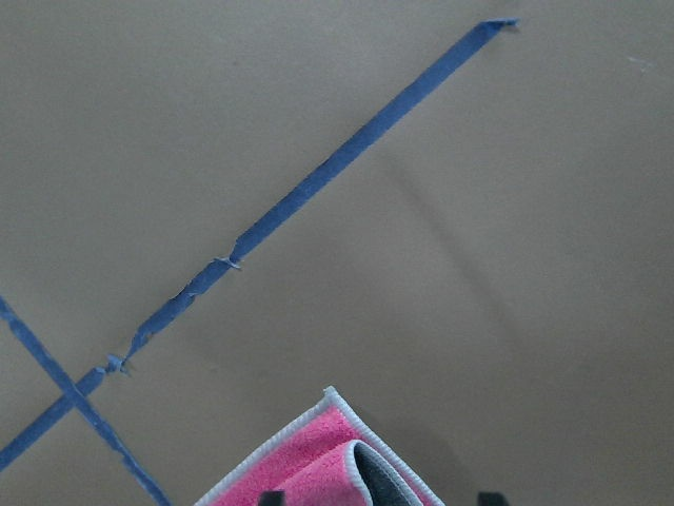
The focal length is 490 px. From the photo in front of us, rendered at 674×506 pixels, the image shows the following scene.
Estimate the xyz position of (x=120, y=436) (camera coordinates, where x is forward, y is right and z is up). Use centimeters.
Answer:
(29.4, -13.2, -11.2)

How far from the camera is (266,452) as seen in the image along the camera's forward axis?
0.913 feet

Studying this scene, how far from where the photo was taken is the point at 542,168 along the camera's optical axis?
0.812 ft

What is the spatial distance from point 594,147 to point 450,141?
7.1 cm

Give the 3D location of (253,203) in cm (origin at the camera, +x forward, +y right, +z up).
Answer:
(26.9, -4.7, 2.6)

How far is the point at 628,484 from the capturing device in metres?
0.26

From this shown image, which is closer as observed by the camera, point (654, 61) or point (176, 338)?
point (654, 61)

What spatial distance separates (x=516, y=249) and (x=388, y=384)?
0.329ft

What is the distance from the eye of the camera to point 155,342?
0.28 m

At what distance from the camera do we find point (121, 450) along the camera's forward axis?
0.29 metres

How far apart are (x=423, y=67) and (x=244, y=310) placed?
162 mm

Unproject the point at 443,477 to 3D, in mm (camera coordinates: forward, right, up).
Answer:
(270, 59, -125)

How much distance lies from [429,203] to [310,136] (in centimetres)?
7.3

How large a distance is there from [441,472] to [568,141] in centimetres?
18.9

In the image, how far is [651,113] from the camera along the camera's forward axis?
0.782 feet

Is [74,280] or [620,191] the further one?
[74,280]

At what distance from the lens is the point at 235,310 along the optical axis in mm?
277

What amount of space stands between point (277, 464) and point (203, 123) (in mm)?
195

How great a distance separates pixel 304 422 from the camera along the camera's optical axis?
0.27 metres

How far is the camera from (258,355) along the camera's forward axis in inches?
10.93
